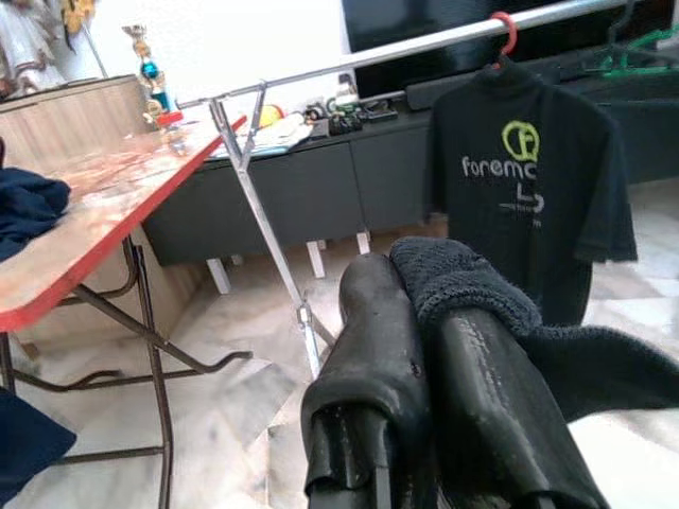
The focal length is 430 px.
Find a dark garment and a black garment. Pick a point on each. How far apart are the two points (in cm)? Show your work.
Dark garment: pixel (34, 200), depth ≈ 52.8 cm
Black garment: pixel (526, 172), depth ≈ 75.0 cm
Gap in the image plane ≈ 71.5 cm
Depth gap = 75.0 - 52.8 = 22.2 cm
Distance = √(gap in the image plane² + depth gap²) = √(71.5² + 22.2²) = 74.9 cm
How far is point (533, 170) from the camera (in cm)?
74.5
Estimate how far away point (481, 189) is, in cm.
83.3
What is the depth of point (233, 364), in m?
1.328
